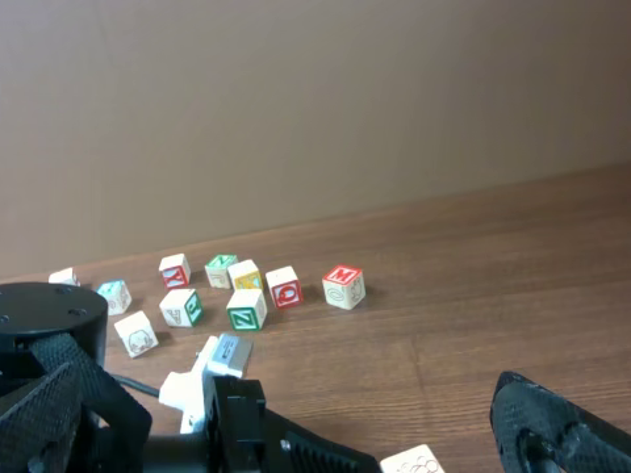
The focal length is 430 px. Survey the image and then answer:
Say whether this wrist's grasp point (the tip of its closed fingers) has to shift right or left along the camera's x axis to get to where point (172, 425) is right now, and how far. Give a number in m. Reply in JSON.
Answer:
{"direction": "left", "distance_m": 0.108}

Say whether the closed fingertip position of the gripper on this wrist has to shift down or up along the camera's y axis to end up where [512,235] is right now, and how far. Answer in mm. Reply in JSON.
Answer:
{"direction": "up", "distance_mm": 35}

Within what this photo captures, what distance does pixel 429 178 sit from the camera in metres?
0.623

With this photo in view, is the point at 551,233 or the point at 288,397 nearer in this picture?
the point at 288,397

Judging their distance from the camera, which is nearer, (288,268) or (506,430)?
(506,430)

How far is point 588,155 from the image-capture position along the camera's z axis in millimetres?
619

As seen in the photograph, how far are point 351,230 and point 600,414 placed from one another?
0.354m

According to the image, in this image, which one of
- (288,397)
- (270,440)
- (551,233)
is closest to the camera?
(270,440)

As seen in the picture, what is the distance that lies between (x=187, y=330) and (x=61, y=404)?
37.7cm

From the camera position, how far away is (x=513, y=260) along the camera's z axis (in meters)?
0.458

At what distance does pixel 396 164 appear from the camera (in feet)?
2.007

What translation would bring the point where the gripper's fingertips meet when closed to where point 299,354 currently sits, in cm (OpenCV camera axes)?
(-0.9, 7.2, 29.1)

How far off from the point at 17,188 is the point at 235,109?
350 mm

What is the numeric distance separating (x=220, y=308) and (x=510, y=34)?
489 mm

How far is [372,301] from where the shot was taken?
436 millimetres

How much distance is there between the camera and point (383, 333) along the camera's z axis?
0.391 meters

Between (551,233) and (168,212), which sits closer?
(551,233)

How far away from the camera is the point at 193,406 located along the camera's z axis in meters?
0.252

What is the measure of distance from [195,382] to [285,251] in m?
0.321

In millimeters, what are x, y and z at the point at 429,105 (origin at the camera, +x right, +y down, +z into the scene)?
(150, -174, 578)

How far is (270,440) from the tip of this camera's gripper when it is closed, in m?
0.144

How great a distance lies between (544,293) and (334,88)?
0.347 metres

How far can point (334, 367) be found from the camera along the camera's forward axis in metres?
0.363

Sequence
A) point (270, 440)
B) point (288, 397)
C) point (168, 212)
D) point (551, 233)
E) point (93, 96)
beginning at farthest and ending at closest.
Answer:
point (168, 212)
point (93, 96)
point (551, 233)
point (288, 397)
point (270, 440)

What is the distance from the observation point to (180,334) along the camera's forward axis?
1.456ft

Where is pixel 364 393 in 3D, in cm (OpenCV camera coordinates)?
(3.8, 12.2, 33.3)

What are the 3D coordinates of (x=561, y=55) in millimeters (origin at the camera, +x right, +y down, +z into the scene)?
(312, -230, 559)
